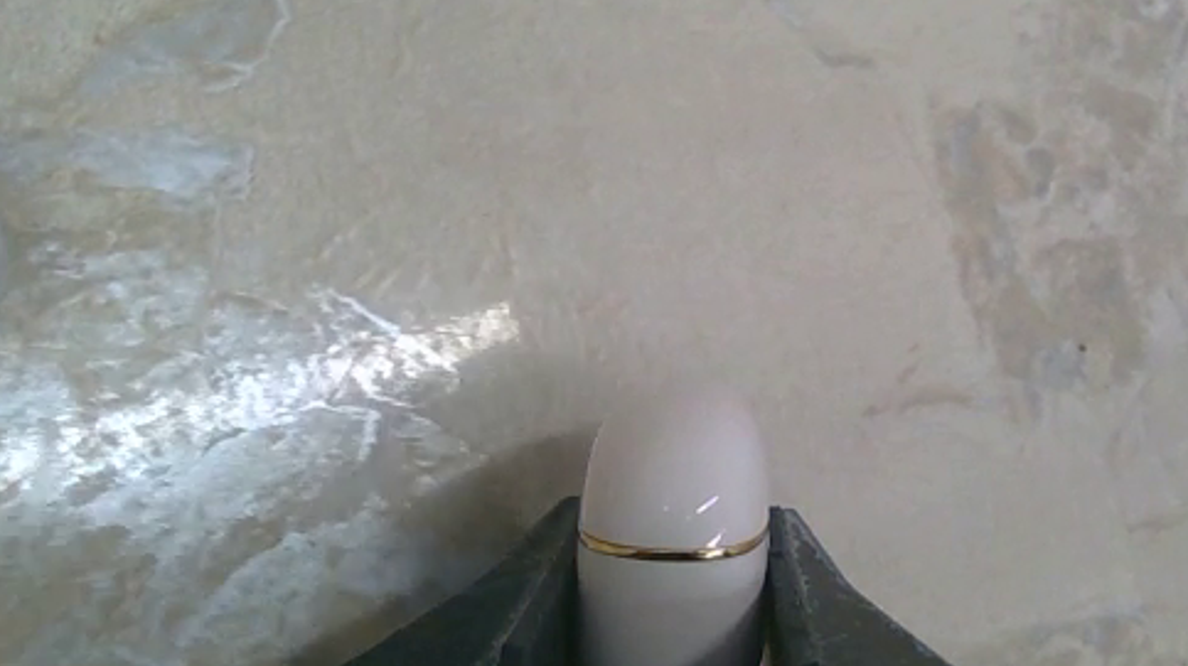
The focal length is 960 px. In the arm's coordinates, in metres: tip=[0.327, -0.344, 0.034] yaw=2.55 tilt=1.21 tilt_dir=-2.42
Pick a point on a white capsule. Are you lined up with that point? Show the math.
White capsule: pixel (675, 512)
Going straight down, the gripper lands at: (620, 536)
Gap right in the picture ≈ -0.022 m, ignoring height (the point only appears right of the landing spot because of the viewpoint)
Gap up in the picture ≈ -0.004 m
Picture right, in the arm's axes = (cos(yaw), sin(yaw)) = (cos(2.55), sin(2.55)) = (-0.830, 0.558)
Picture up, in the arm's axes = (-sin(yaw), cos(yaw)) = (-0.558, -0.830)
Move = gap right · picture right + gap up · picture up = -0.022 · (-0.830, 0.558) + (-0.004) · (-0.558, -0.830) = (0.020, -0.009) m
Goal = tip + move = (0.327, -0.344) + (0.020, -0.009) = (0.347, -0.353) m
Distance to move = √(0.020² + (-0.009)²) = 0.022 m
Lined up (within 0.02 m)? 0.022 ≥ 0.02, so no
